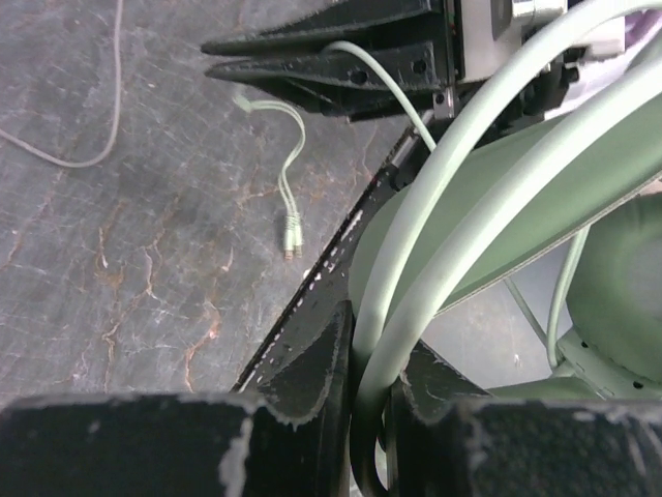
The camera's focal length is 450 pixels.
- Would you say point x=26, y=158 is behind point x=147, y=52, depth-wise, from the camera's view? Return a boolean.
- false
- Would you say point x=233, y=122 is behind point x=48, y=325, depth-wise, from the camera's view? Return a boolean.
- true
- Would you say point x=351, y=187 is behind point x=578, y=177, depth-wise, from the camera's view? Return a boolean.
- true
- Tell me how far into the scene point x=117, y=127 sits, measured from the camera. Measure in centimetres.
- 40.9 centimetres
